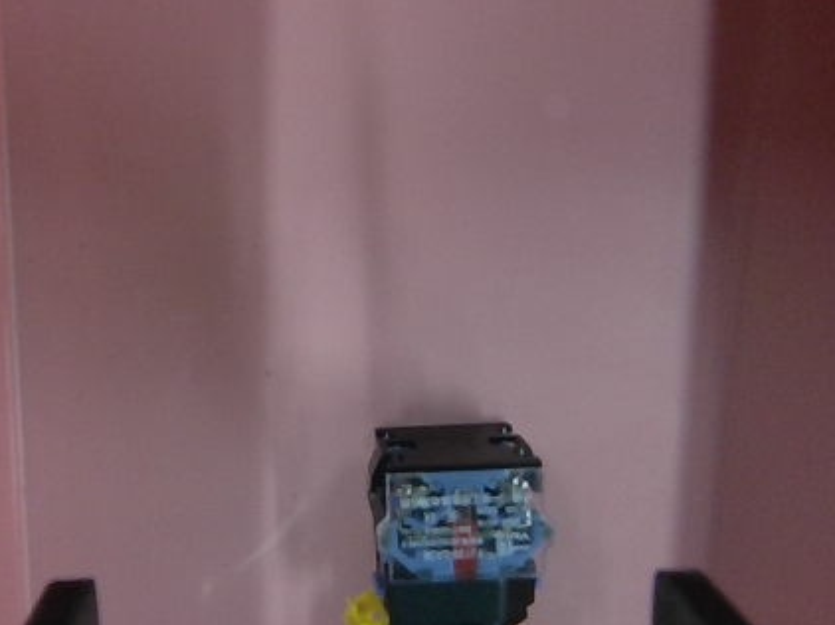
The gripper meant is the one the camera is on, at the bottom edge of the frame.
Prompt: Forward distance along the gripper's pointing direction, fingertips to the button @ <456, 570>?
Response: 1.0 in

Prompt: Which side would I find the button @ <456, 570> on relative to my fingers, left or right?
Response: Right

